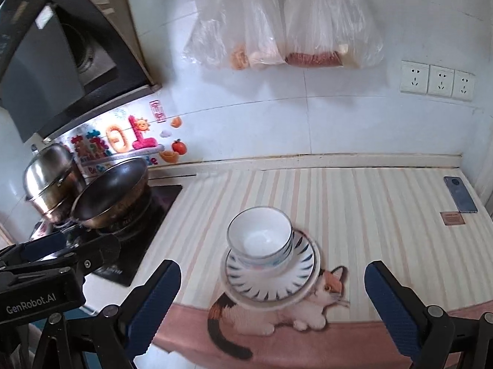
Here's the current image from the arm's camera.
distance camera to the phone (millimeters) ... 542
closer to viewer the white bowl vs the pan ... white bowl
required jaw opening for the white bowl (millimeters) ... 115
